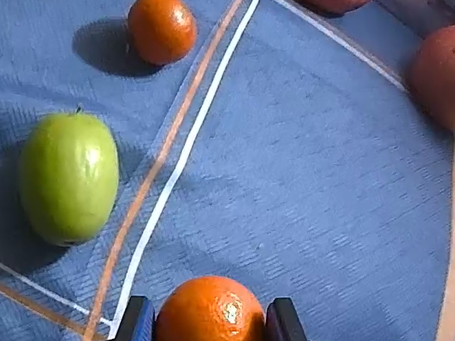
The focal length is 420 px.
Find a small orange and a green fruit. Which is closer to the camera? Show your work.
Small orange: at (161, 24), depth: about 18.3 cm
Green fruit: at (69, 155), depth: about 14.2 cm
Depths: 14.2 < 18.3
Answer: green fruit
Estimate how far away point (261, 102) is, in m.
0.226
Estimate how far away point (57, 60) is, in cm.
18.6
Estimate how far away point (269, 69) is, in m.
0.235
